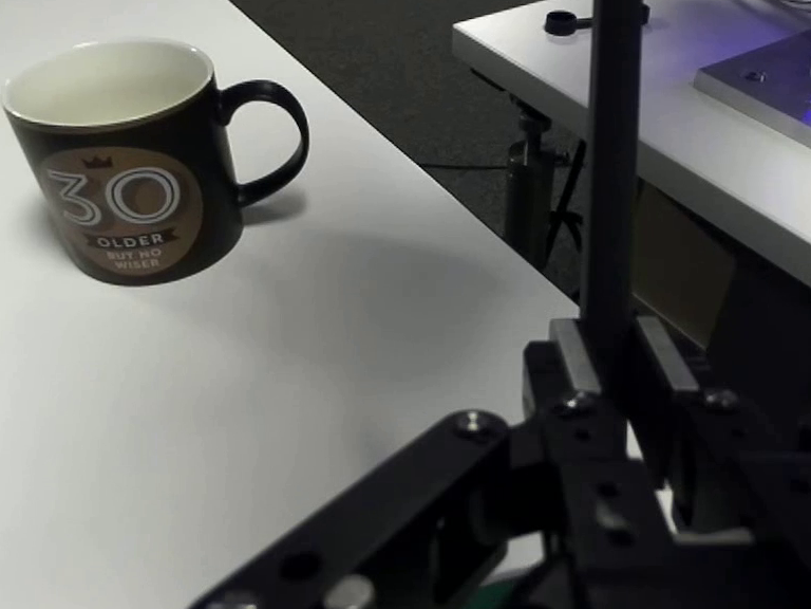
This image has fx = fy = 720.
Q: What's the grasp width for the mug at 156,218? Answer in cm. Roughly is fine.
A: 12 centimetres
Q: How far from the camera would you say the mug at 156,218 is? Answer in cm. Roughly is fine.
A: 33 centimetres
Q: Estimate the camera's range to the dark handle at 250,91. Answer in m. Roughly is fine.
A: 0.34 metres
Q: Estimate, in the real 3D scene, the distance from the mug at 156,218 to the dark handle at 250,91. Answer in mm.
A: 74 millimetres
